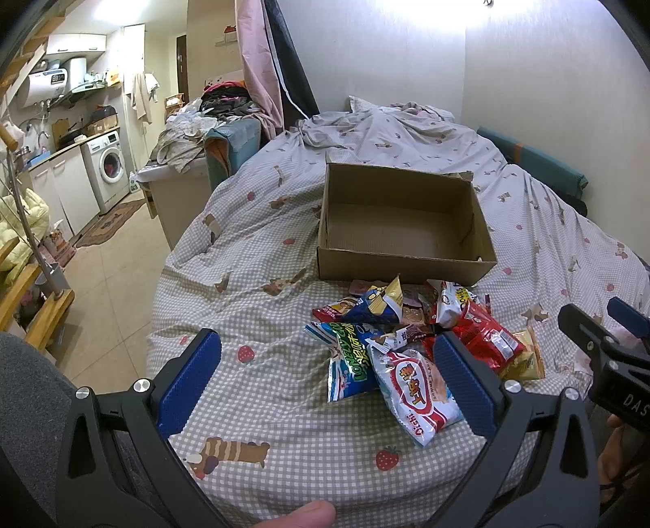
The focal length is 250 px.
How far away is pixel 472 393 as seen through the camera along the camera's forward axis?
68 mm

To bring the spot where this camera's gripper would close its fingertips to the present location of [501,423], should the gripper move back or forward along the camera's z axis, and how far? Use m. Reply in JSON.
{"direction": "back", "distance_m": 0.084}

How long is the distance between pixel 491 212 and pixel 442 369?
660mm

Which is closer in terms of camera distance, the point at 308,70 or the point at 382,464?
the point at 382,464

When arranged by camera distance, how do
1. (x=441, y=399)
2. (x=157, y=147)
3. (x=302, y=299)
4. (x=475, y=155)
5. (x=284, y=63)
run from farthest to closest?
(x=284, y=63) > (x=475, y=155) > (x=157, y=147) > (x=302, y=299) > (x=441, y=399)

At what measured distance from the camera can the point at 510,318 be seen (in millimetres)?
320

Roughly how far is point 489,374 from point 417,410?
0.14 meters

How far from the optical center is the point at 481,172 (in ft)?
2.65

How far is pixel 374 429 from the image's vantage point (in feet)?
0.69

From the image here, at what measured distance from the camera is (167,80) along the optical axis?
2237 mm

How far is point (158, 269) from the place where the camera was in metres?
1.17

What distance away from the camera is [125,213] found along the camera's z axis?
1.75 m

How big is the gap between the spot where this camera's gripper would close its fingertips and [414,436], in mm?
131

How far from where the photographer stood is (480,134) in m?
1.32

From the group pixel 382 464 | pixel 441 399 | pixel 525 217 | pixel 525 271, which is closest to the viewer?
pixel 382 464

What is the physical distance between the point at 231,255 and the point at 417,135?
4.120 feet

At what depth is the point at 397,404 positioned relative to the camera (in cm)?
18.5

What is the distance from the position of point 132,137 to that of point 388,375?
3.27 metres

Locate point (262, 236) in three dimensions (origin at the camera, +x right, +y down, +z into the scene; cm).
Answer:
(-12.7, -4.8, 48.8)

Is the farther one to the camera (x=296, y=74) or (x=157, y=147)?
(x=296, y=74)

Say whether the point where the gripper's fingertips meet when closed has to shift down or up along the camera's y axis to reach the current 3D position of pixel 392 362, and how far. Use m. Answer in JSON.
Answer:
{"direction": "down", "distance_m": 0.063}

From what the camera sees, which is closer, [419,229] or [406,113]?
[419,229]

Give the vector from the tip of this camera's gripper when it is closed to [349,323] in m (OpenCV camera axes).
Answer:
(0.028, 0.039, 0.156)

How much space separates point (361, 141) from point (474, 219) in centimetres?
86.8

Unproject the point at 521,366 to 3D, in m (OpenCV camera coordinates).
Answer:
(0.241, 0.132, 0.219)

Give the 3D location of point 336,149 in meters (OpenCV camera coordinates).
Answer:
(0.044, -0.463, 0.970)

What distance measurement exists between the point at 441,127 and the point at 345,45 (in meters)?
0.89
